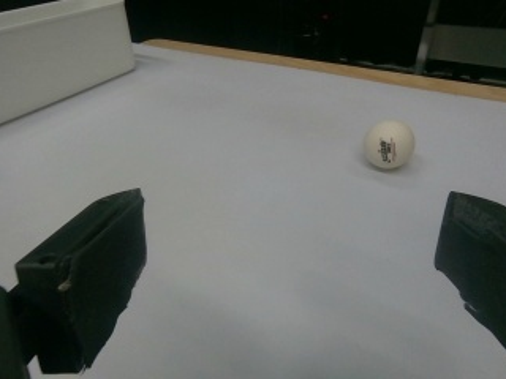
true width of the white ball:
37 mm
